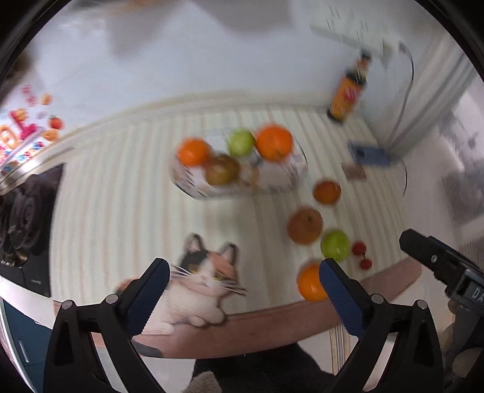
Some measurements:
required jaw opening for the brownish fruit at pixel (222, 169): 6.3 centimetres
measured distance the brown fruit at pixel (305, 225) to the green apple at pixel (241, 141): 19.2 centimetres
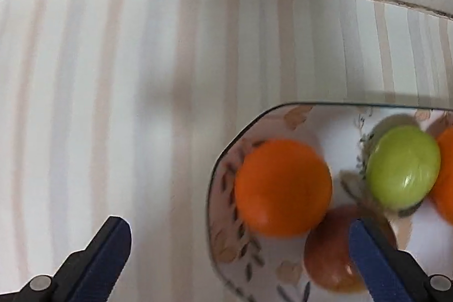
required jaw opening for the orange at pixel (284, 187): 6.1 centimetres
